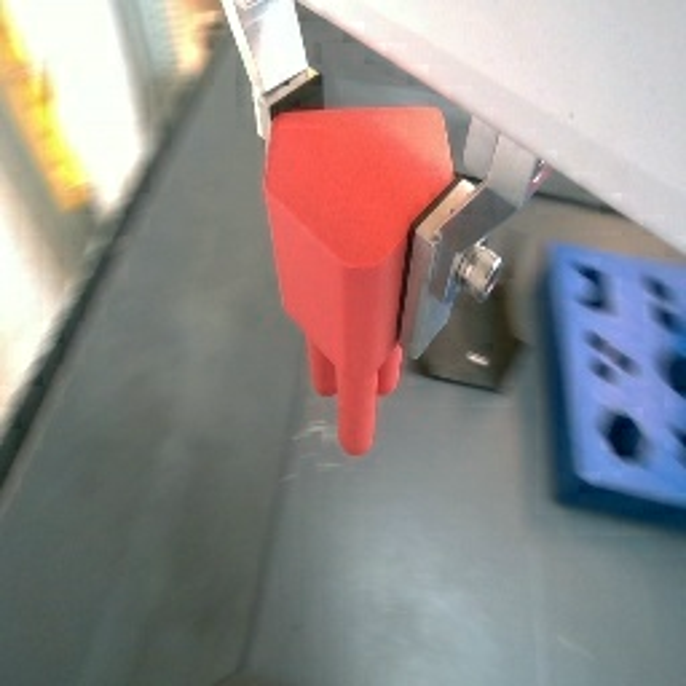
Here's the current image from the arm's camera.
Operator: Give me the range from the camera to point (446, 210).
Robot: 10.8 cm
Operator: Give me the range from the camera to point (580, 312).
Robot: 45.7 cm
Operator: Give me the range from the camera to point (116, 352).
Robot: 32.1 cm
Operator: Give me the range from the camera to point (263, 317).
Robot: 43.9 cm
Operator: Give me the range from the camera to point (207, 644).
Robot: 32.5 cm
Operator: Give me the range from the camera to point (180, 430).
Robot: 34.6 cm
